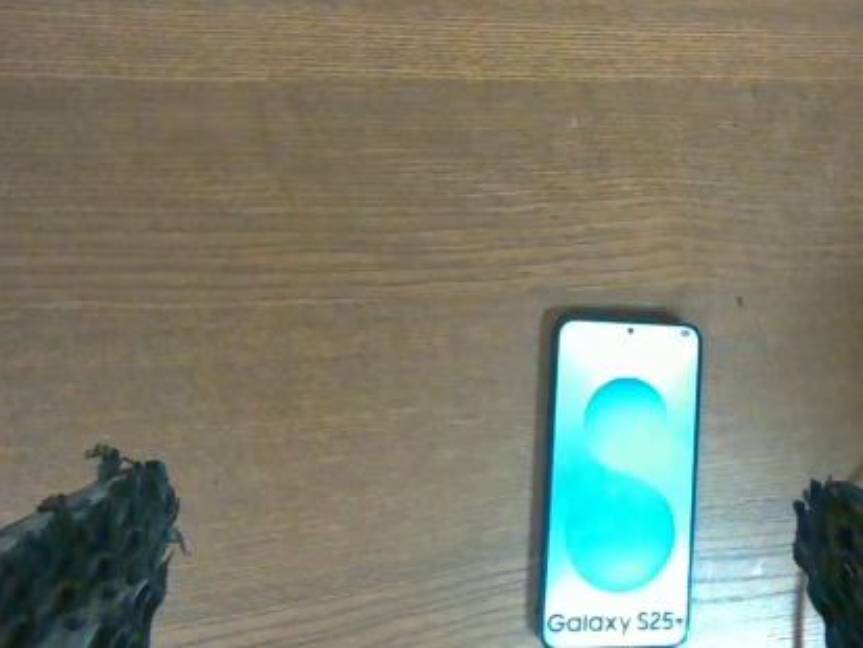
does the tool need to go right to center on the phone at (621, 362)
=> Yes.
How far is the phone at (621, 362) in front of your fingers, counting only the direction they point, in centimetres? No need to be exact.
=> Around 21 centimetres.
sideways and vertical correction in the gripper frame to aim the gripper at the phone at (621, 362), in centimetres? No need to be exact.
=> 6 centimetres to the right, 11 centimetres down.
